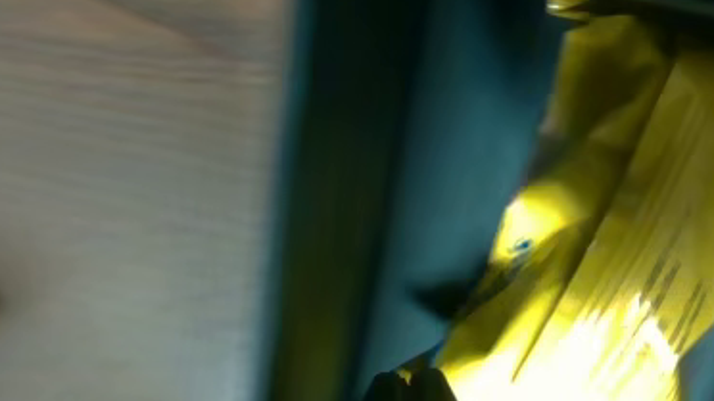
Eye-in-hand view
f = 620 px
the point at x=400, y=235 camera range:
6.0 inches
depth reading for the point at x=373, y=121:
5.7 inches
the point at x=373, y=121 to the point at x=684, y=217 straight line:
2.8 inches
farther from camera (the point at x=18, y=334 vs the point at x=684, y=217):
the point at x=18, y=334
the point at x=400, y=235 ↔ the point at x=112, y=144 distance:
3.1 inches
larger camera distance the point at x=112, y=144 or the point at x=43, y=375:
the point at x=43, y=375
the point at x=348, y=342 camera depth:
6.3 inches
